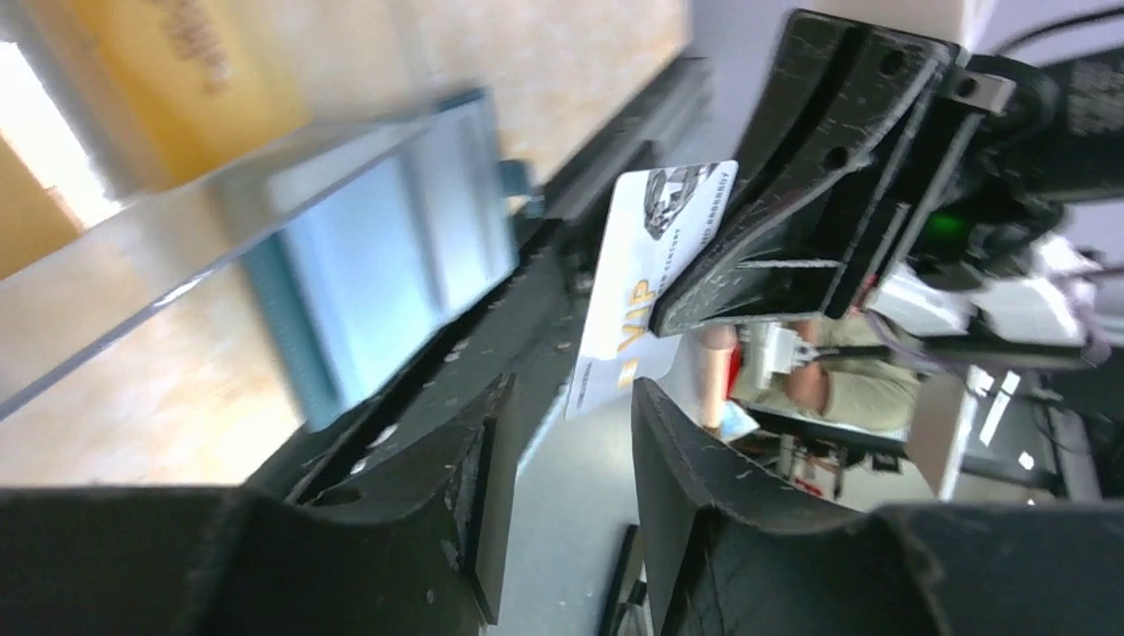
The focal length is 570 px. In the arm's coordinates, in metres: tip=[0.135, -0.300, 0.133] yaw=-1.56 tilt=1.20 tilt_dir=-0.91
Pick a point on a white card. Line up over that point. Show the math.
White card: pixel (668, 199)
Going straight down, the gripper lands at: (255, 330)
Gap right in the image: about 0.049 m
Gap up in the image: about 0.047 m
Image right, in the arm's axes = (cos(yaw), sin(yaw)) = (cos(-1.56), sin(-1.56)) = (0.011, -1.000)
Image up, in the arm's axes = (-sin(yaw), cos(yaw)) = (1.000, 0.011)
Move = gap right * image right + gap up * image up = 0.049 * (0.011, -1.000) + 0.047 * (1.000, 0.011) = (0.048, -0.048) m
Target = tip + move = (0.135, -0.300) + (0.048, -0.048) = (0.183, -0.348) m
Length of the move = sqrt(0.048^2 + (-0.048)^2) = 0.068 m
Lined up already (within 0.02 m)? 0.068 >= 0.02, so no
